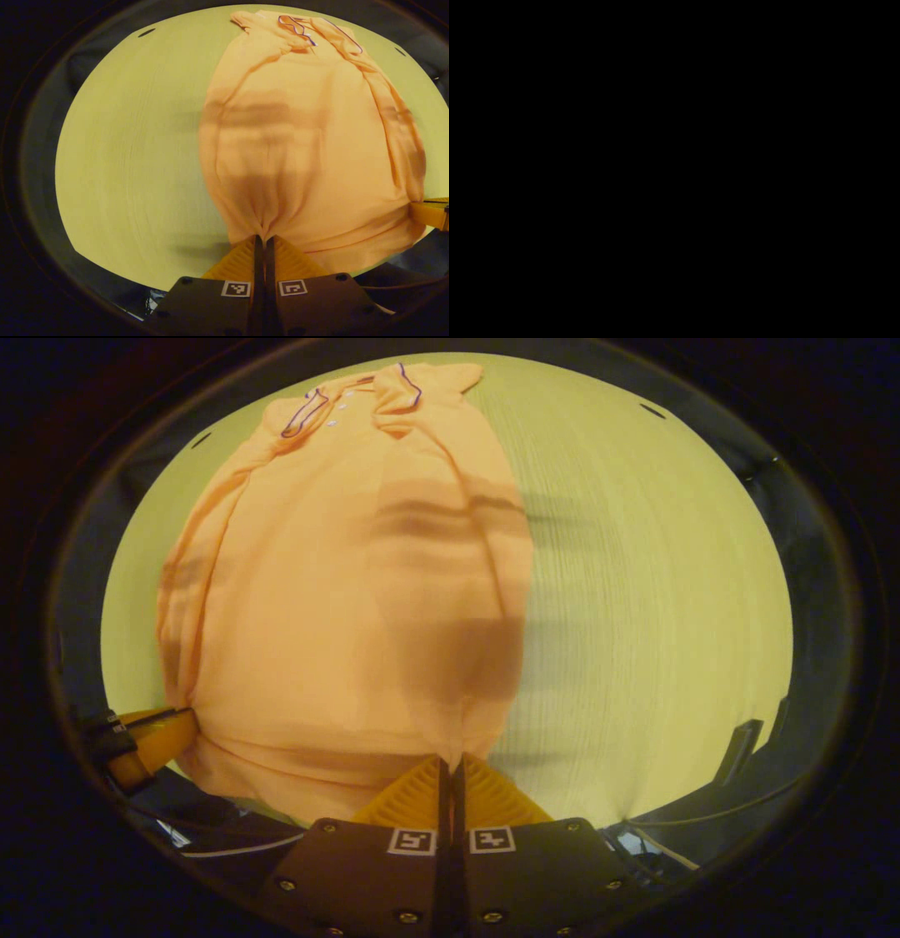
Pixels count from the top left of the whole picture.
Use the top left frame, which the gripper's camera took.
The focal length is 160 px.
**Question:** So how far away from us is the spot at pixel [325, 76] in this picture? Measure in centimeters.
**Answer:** 13.6 cm.

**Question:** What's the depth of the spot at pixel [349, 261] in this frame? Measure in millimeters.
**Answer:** 109 mm.

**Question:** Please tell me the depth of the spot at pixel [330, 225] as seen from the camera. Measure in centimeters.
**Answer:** 11.6 cm.

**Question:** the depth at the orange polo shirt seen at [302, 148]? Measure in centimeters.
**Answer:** 12.7 cm.

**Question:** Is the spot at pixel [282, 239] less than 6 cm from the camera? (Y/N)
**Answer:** N.

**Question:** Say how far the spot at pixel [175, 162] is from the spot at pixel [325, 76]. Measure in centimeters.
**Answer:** 20.3 cm.

